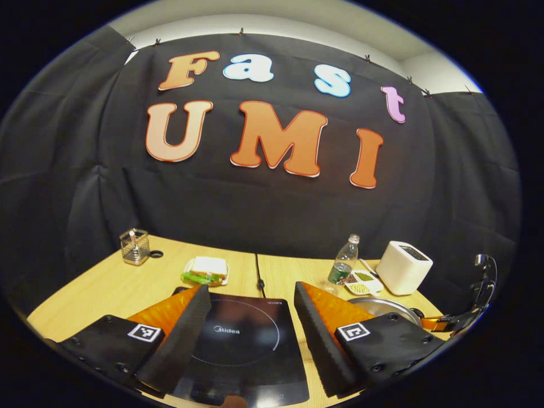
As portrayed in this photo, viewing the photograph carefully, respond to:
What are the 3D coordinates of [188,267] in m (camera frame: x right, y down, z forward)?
(-0.271, 0.243, 0.526)

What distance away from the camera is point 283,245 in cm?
83.1

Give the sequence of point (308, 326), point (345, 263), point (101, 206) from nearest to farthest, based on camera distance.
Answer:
1. point (308, 326)
2. point (345, 263)
3. point (101, 206)

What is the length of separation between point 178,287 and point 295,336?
1.124 feet

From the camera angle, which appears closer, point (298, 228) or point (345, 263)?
point (345, 263)

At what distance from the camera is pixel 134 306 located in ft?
0.893

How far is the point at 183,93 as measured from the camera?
1.968 feet

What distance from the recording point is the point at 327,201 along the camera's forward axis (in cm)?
77.2

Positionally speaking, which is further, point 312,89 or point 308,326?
point 312,89

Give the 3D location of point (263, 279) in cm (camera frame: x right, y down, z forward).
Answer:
(-2.3, 28.8, 56.5)

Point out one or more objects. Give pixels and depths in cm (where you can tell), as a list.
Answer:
- pot (383, 306)
- cooktop (238, 340): 25.5 cm
- sandwich plate (204, 271): 47.6 cm

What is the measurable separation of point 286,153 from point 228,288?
23.47 inches

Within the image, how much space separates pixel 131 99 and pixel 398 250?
143.0 cm

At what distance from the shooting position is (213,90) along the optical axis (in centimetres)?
61.1

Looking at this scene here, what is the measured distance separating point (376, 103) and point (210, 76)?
0.817m

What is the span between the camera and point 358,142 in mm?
705

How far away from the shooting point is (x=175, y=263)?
53.4cm

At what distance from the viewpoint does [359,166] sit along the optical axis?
732 mm
